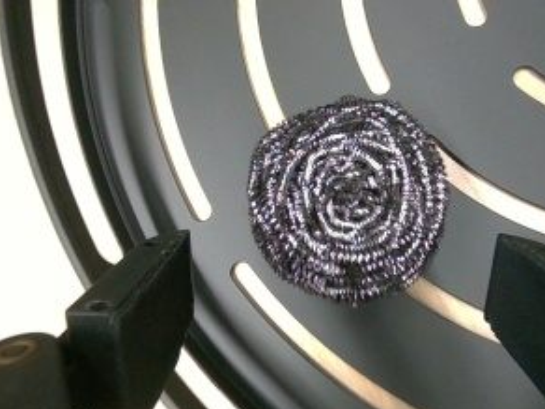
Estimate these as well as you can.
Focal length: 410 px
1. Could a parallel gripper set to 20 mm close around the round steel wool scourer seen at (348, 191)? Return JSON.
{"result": false}
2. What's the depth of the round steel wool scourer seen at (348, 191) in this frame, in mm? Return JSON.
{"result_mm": 109}
